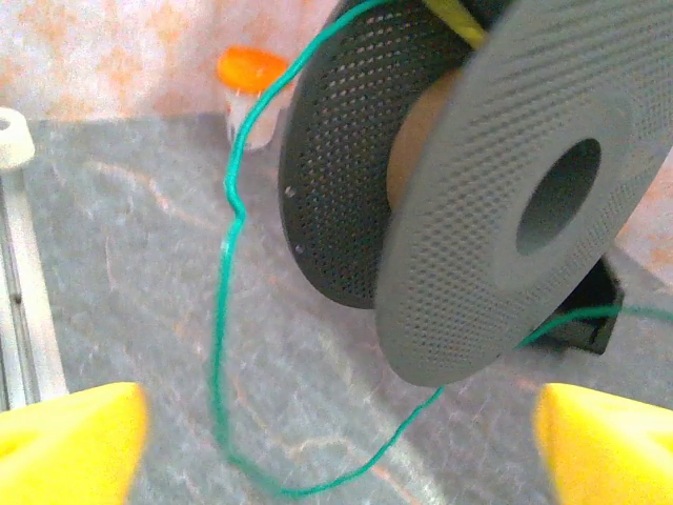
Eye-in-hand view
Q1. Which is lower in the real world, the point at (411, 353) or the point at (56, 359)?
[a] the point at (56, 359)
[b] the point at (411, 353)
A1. a

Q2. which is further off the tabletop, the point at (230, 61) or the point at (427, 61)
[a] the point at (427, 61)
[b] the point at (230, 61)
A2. a

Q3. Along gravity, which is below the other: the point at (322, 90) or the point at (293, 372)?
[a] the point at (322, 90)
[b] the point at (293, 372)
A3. b

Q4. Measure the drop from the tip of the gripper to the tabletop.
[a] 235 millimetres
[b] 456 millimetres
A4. a

